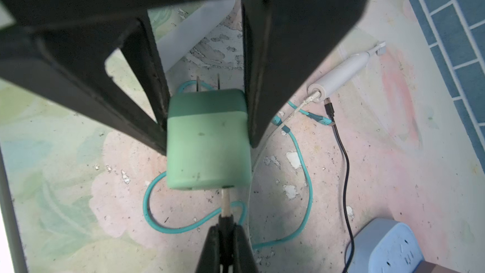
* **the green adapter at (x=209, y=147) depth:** 8.3 centimeters.
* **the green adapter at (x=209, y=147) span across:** 3.7 centimeters.
